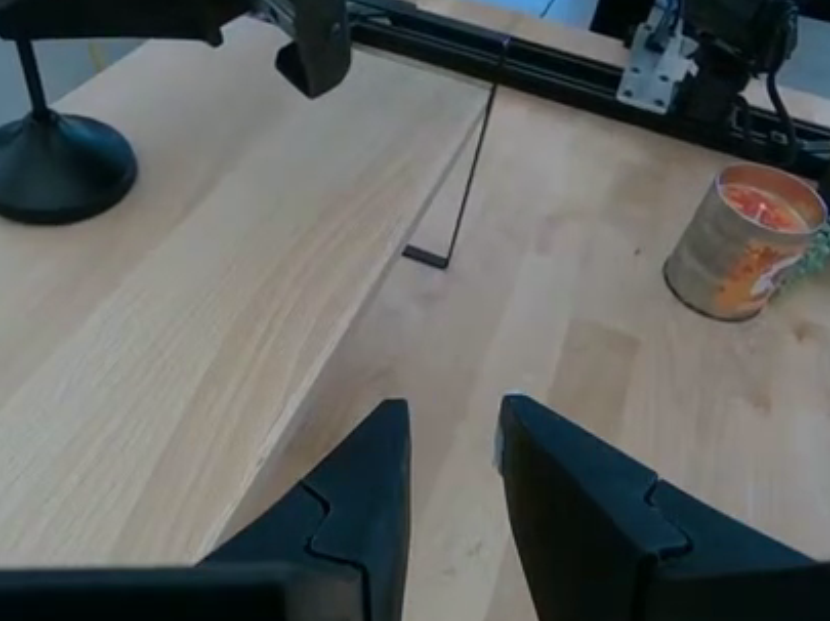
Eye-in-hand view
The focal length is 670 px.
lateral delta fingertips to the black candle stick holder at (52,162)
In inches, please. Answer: left by 6.0 inches
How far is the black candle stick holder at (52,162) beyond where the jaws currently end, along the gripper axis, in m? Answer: 0.185 meters
